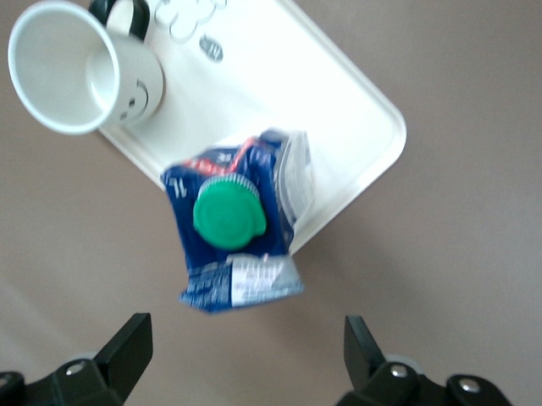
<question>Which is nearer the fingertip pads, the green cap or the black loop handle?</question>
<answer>The green cap</answer>
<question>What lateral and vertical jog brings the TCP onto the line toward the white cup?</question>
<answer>Left by 17.8cm / up by 16.7cm</answer>
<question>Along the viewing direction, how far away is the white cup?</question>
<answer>32.7cm</answer>
